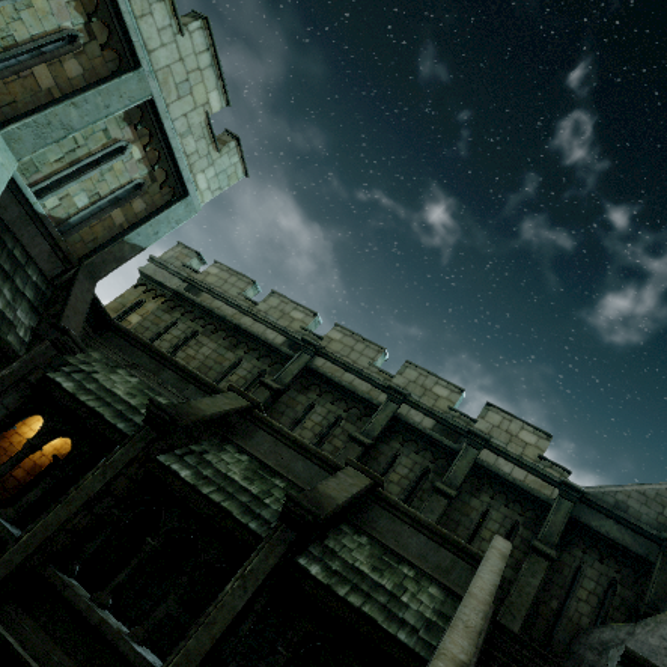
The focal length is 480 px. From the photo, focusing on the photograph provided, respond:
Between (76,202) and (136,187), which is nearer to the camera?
(76,202)

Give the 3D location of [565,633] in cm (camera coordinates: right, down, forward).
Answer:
(557, 722, 1046)

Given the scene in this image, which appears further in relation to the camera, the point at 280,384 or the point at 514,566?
the point at 280,384

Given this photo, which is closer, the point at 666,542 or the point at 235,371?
the point at 666,542

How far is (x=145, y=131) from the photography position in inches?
501

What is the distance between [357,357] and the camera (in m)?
16.3

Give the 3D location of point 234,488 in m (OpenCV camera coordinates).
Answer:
(-1.91, 3.08, 9.52)

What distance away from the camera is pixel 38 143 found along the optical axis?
35.4ft

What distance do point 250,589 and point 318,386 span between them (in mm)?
8715

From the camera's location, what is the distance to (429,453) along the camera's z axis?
1393 centimetres

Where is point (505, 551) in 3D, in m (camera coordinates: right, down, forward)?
(3.22, 4.11, 8.41)

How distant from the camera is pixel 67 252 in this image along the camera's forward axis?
1219 centimetres

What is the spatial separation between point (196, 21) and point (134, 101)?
2467 millimetres

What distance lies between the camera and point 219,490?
9.34 metres

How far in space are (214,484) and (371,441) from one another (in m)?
5.58

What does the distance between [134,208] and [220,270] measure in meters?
6.53

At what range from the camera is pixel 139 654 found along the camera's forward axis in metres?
7.45

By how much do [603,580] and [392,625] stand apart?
7.19m

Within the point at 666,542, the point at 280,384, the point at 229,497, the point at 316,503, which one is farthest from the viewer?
the point at 280,384

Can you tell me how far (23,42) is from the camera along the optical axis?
10183 mm

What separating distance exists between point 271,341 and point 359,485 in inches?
331

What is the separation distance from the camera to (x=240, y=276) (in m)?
19.4

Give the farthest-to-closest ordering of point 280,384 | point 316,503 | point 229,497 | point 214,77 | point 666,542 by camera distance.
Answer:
point 280,384, point 214,77, point 666,542, point 229,497, point 316,503
